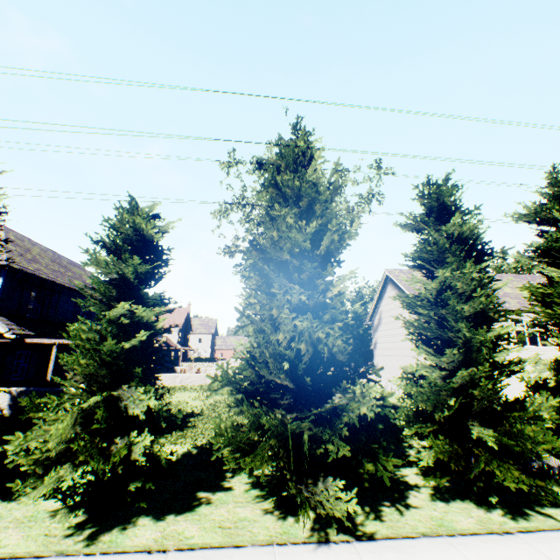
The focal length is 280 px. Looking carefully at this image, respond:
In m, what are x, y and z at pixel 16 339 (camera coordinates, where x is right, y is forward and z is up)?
(-13.51, 14.34, -3.02)

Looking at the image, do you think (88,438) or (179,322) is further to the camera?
(179,322)

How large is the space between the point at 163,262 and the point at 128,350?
9.59 feet

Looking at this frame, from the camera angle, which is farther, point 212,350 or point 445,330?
point 212,350

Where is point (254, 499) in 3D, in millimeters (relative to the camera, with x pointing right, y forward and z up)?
(-763, 8273, -6477)

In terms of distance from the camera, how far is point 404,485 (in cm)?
924

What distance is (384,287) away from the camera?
2717 centimetres

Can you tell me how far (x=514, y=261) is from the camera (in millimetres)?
40938

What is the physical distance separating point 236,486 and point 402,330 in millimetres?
18895

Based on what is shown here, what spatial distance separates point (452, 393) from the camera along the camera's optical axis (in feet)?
28.1

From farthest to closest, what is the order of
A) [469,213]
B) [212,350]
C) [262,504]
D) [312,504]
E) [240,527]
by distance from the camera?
1. [212,350]
2. [469,213]
3. [262,504]
4. [240,527]
5. [312,504]

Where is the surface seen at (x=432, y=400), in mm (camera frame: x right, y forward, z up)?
(4852, 8898, -3824)

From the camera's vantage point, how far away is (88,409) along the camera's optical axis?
732 centimetres

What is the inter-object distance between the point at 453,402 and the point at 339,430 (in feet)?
14.6

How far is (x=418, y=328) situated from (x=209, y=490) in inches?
330

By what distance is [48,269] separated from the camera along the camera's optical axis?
19.3m

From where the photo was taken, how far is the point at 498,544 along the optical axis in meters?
6.29

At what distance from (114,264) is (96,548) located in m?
6.48

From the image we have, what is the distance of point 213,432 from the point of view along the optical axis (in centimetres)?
1291

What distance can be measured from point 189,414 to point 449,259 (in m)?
14.5

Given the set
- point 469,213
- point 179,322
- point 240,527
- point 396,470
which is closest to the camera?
point 240,527

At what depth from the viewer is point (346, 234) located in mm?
9836
